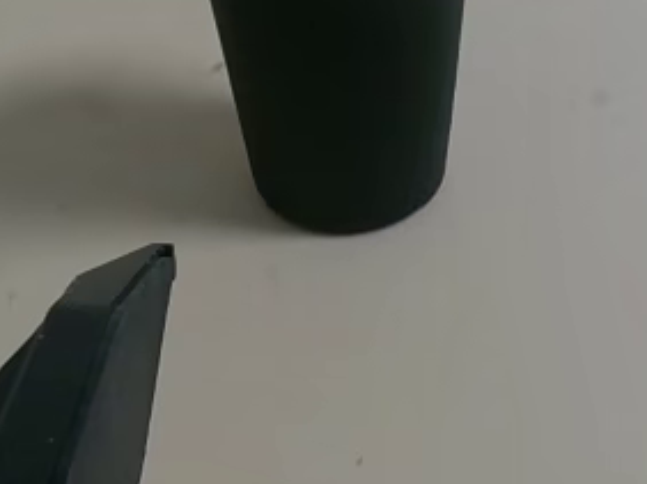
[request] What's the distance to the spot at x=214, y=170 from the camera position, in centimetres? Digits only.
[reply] 29.8
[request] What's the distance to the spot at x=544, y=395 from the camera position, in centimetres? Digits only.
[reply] 23.0
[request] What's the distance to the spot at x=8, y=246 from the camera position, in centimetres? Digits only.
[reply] 28.5
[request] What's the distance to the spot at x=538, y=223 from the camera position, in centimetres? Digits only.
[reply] 27.0
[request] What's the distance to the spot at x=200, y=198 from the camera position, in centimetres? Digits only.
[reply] 29.1
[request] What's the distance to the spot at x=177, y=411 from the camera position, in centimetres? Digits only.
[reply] 23.8
